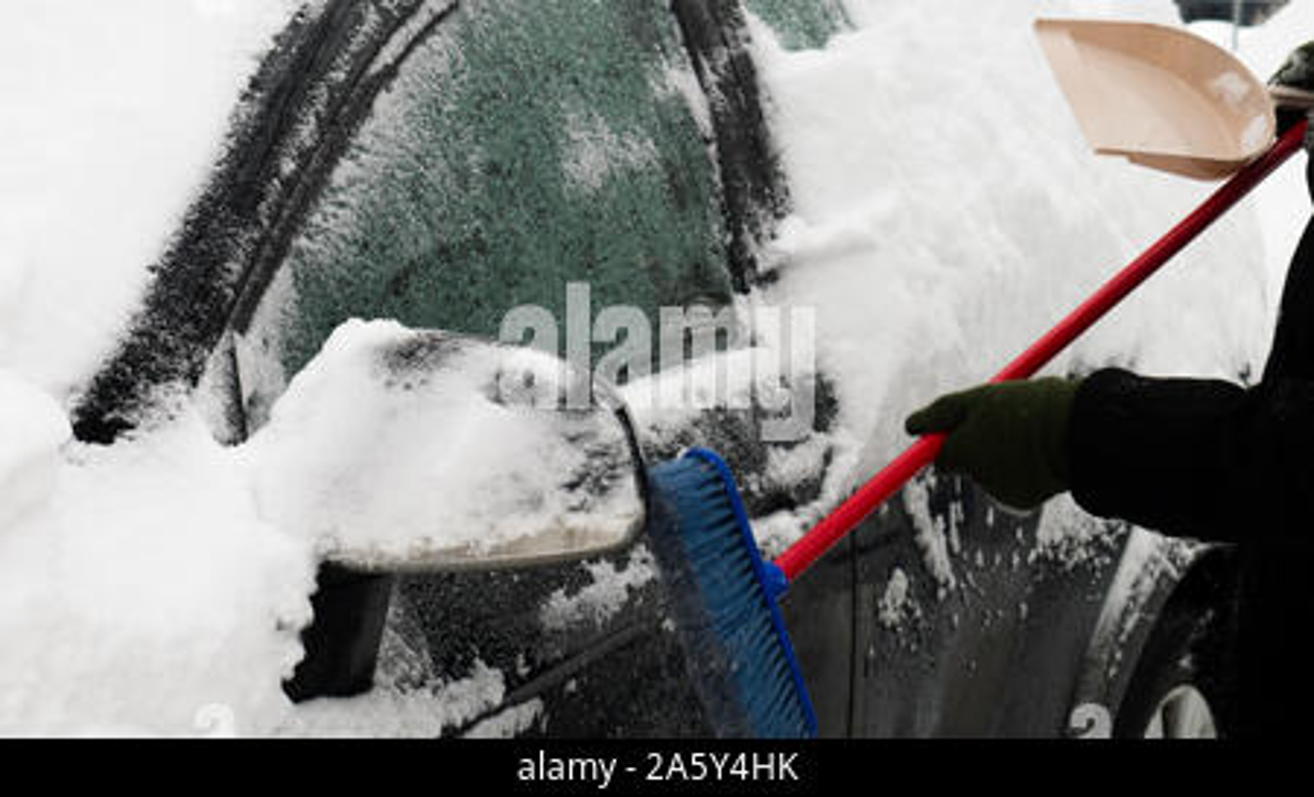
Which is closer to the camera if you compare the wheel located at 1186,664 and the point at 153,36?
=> Going with the point at 153,36.
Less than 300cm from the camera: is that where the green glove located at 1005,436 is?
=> Yes
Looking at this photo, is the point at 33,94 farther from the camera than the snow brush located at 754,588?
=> No
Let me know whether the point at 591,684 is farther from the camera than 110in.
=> No
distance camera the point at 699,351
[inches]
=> Roughly 71.8in.
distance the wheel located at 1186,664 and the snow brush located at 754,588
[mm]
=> I get 1118mm.
